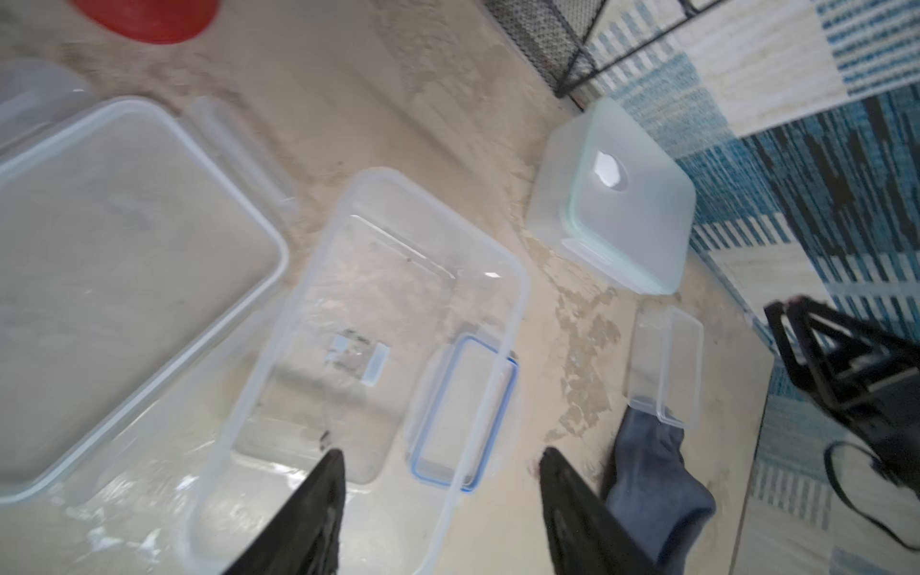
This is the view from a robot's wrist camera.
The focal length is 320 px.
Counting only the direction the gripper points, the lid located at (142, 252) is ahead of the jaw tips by 4.9 inches.
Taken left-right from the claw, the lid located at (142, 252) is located 7.5 inches left.
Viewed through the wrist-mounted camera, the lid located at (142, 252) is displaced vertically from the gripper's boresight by 0.4 inches up.
